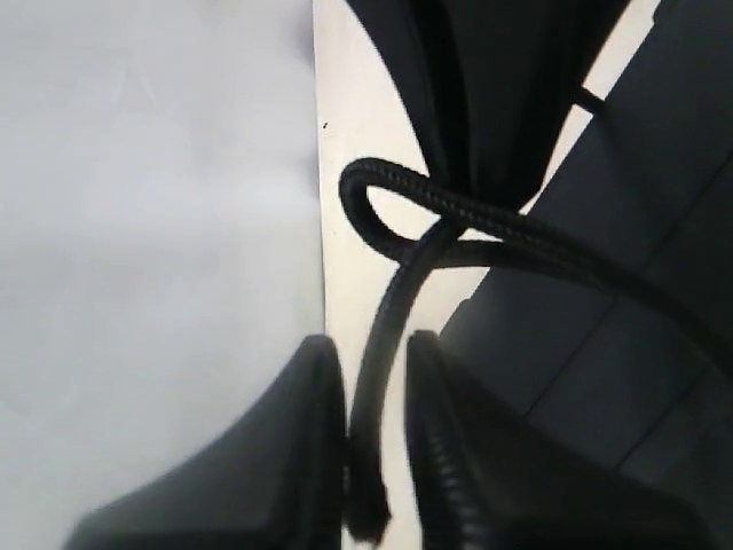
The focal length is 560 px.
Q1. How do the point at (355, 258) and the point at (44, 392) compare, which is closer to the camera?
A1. the point at (44, 392)

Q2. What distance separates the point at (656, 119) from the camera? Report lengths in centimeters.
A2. roughly 22.4 cm

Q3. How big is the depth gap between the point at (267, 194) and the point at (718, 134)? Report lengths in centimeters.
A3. roughly 31.7 cm

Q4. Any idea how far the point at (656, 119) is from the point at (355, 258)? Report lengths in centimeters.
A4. roughly 29.1 cm

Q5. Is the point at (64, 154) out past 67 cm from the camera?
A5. no

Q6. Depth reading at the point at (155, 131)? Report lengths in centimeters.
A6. roughly 47.2 cm

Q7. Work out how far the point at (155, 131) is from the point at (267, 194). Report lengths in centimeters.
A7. roughly 10.8 cm

